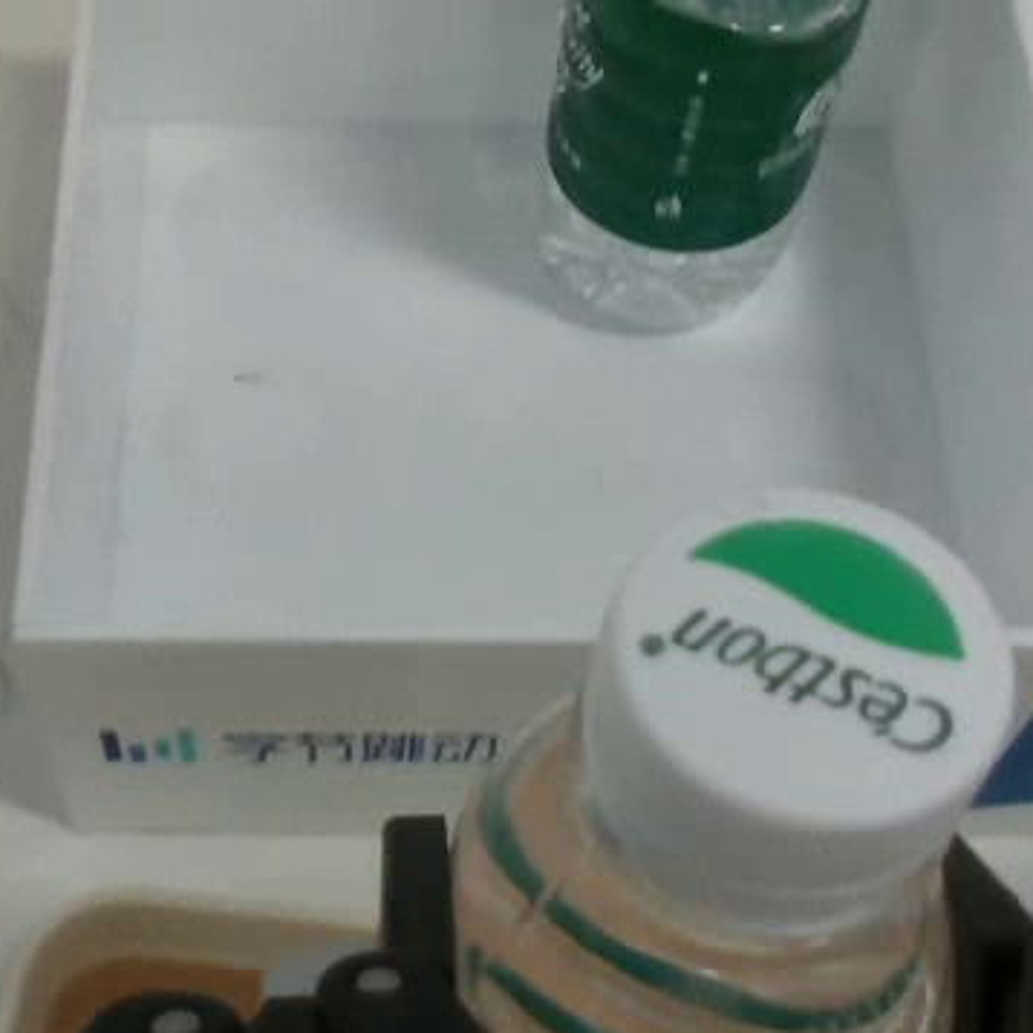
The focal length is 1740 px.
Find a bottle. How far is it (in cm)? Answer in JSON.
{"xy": [691, 102], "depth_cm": 35.2}
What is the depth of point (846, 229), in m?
0.435
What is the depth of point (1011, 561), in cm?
35.9
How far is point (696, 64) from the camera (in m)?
0.343
